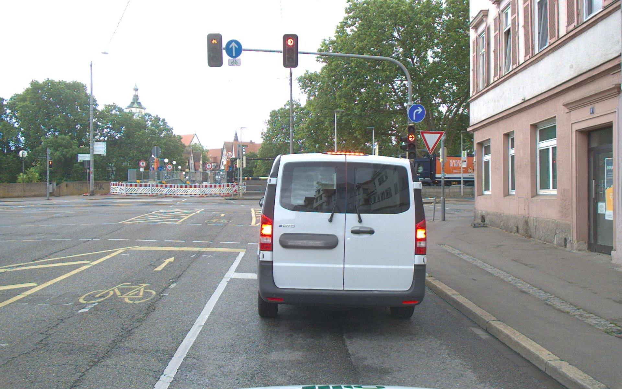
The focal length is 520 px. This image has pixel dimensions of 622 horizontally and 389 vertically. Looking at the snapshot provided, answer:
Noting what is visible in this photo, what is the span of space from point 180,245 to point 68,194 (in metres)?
39.3

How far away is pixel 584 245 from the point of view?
11410mm

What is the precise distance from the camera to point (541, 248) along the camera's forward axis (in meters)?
12.1

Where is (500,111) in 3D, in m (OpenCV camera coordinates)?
(5.81, -2.42, 16.54)

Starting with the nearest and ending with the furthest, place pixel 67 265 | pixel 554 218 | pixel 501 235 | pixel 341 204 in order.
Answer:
1. pixel 341 204
2. pixel 67 265
3. pixel 554 218
4. pixel 501 235

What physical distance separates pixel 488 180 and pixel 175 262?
41.7 feet

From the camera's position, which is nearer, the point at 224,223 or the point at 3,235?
the point at 3,235

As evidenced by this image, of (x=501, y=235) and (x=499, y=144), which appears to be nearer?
(x=501, y=235)

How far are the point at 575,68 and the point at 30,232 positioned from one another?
15.1 m

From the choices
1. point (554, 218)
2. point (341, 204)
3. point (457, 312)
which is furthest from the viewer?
point (554, 218)

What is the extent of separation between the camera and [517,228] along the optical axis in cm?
1517

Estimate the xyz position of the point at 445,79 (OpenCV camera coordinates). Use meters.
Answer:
(11.19, -9.21, 45.14)

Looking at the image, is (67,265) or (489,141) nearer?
(67,265)

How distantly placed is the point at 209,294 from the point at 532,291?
4.76 metres

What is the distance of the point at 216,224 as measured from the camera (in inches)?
710

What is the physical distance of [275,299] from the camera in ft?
17.8

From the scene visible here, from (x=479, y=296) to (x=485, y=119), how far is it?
11906mm

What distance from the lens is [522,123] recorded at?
14.7 m

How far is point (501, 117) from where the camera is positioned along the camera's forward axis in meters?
16.2

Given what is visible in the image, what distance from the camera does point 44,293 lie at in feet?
24.3

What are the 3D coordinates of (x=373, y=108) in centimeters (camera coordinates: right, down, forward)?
(457, -634, 4195)

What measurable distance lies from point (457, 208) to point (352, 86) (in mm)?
16753

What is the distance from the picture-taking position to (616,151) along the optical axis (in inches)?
389
